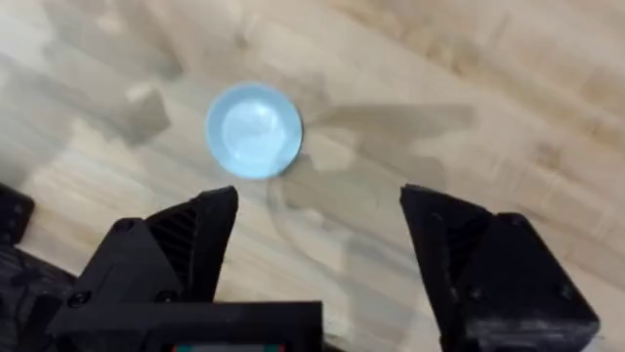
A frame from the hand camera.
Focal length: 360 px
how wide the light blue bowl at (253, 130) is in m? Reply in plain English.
Something like 0.113 m.
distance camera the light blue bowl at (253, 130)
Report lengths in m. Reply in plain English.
Roughly 0.427 m from the viewpoint.
